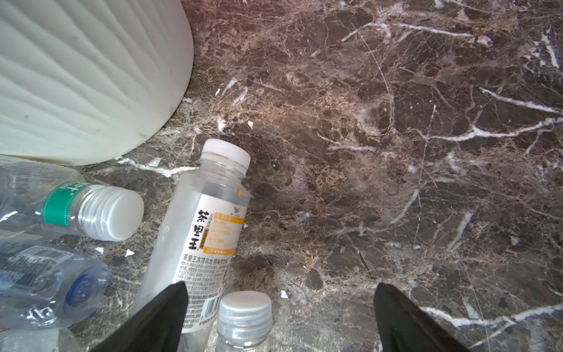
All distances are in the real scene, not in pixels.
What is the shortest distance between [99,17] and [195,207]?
0.373 ft

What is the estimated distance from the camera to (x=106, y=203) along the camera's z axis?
0.487 ft

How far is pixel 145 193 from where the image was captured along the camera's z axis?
0.19 metres

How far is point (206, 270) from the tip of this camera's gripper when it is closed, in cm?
6.4

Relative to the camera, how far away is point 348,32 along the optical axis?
8.69 inches

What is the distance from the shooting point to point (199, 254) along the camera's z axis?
0.13m

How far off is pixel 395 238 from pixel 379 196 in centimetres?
4.0

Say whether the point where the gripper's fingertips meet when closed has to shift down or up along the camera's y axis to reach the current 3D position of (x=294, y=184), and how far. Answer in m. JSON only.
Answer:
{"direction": "up", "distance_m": 0.048}

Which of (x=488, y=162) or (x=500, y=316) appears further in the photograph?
(x=488, y=162)

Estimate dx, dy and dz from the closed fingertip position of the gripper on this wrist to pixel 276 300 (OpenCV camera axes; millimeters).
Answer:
(-2, 51, 85)

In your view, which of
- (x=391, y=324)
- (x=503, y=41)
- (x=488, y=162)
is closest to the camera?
(x=391, y=324)

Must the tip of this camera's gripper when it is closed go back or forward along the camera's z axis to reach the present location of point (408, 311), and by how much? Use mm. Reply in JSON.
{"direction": "back", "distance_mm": 23}

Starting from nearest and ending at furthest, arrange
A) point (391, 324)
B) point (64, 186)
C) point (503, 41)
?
point (391, 324)
point (64, 186)
point (503, 41)

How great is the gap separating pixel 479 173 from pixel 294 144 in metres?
0.19

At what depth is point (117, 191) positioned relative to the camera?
0.514 ft

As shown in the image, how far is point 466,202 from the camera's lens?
19.2 centimetres

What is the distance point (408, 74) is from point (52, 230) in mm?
349

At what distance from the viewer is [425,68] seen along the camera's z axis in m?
0.21

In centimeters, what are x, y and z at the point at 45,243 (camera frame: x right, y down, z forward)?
(-19.3, 4.7, 16.2)

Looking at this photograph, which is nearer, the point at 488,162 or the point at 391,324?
the point at 391,324

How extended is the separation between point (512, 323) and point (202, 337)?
0.27m

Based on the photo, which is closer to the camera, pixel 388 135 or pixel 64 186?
pixel 64 186

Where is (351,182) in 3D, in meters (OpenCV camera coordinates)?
(0.072, 0.001, 0.195)

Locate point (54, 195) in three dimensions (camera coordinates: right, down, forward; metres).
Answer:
(-0.167, 0.009, 0.146)

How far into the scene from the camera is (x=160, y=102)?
0.18 meters

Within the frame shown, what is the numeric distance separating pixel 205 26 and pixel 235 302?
263mm

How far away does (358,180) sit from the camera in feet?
0.64
